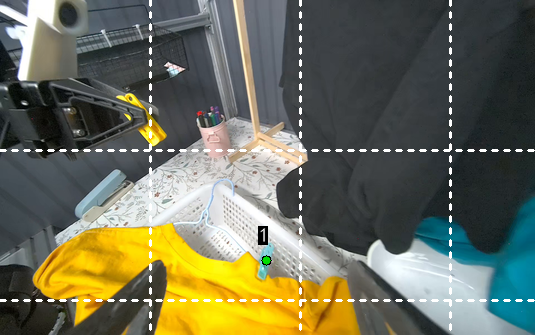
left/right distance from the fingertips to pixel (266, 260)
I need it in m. 0.008 m right
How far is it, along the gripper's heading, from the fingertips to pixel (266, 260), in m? about 0.144 m
